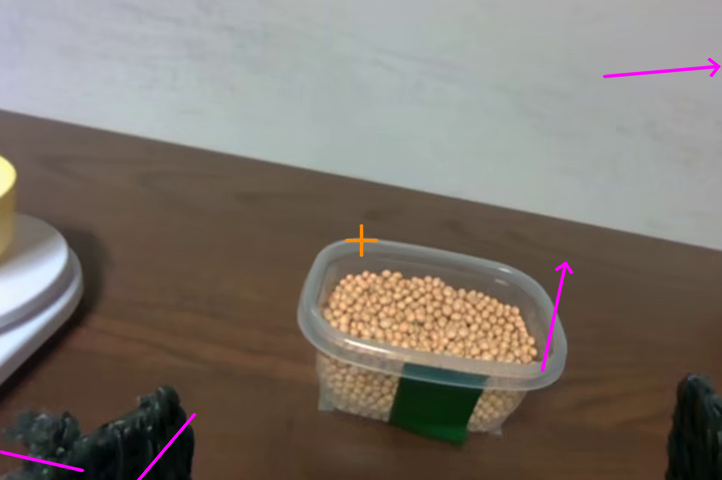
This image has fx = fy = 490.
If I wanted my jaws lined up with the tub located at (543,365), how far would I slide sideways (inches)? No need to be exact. 3 in right.
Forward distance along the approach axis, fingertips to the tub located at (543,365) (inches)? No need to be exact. 6 in.
